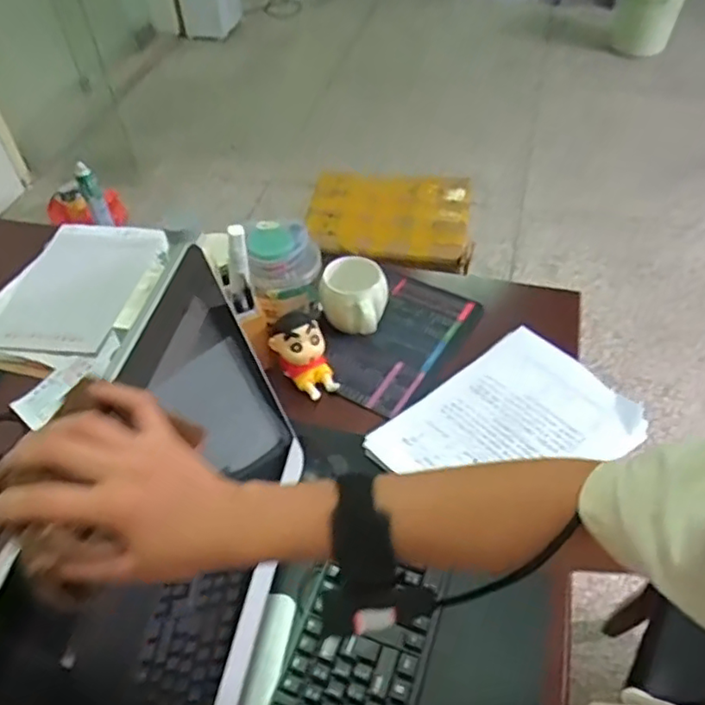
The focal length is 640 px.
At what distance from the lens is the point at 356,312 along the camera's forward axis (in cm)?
89.7

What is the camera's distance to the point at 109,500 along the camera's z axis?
345 mm

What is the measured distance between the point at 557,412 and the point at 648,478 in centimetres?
51.1

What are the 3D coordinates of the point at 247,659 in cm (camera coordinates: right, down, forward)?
(-9.9, 28.8, 58.9)

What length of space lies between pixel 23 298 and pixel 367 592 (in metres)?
0.840

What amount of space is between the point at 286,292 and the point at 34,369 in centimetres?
37.2

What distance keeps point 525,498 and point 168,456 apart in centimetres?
21.1

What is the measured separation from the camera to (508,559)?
36.8cm

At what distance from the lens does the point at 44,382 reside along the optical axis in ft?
2.856

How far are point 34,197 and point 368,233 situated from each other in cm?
182.4

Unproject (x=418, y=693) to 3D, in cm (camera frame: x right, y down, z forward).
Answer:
(6.1, 31.7, 58.8)

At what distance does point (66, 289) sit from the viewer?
103.1cm

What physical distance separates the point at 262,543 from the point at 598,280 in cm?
196.8

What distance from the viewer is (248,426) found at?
2.841ft

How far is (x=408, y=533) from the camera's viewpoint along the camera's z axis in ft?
1.231

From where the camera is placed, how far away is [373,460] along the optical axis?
0.782 metres

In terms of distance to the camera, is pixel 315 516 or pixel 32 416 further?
pixel 32 416

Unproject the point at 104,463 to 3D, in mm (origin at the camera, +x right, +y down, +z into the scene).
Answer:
(-137, 61, 348)

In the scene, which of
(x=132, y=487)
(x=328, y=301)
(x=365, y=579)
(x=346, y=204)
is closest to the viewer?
(x=132, y=487)

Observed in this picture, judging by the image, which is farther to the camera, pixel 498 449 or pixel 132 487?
pixel 498 449

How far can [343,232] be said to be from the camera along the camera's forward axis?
1.392m

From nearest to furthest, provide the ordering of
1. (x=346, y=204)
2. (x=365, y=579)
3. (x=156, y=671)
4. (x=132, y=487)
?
(x=132, y=487) < (x=365, y=579) < (x=156, y=671) < (x=346, y=204)

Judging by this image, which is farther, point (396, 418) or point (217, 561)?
point (396, 418)
